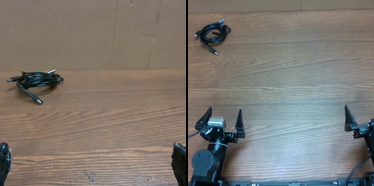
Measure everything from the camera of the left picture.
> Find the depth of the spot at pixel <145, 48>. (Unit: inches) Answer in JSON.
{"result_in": 23.8}
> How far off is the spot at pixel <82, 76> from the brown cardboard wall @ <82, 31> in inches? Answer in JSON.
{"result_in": 5.9}
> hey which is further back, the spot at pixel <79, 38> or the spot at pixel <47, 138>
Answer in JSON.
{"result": "spot at pixel <79, 38>"}
